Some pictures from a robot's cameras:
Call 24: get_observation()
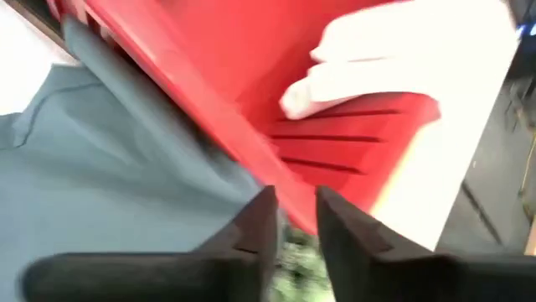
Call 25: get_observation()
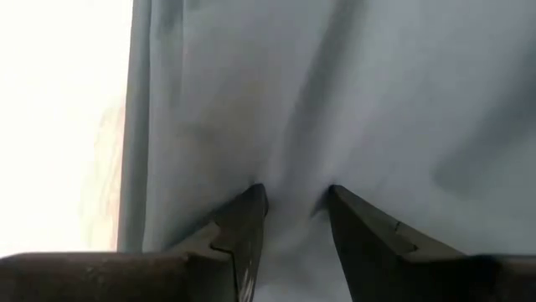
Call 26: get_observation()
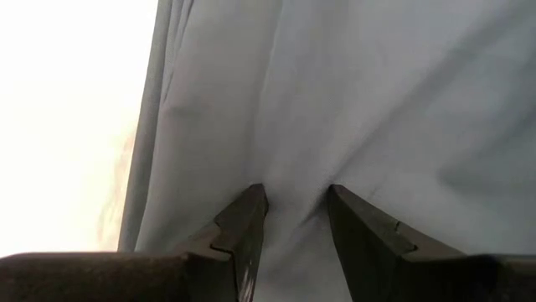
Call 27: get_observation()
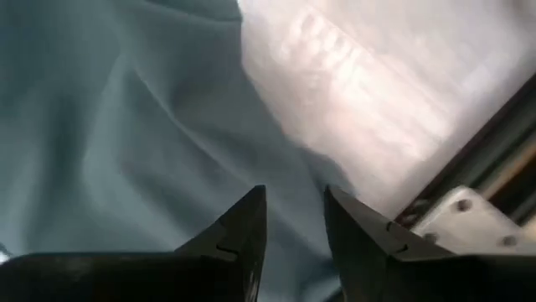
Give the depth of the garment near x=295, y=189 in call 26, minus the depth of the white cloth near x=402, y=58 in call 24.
-13.7 centimetres.

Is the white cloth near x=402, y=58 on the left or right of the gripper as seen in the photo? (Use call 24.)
Right.

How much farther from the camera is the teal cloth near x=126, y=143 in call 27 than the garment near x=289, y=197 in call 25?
6.2 centimetres.

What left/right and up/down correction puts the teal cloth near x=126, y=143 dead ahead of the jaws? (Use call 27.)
Left 10.0 centimetres, up 0.1 centimetres.

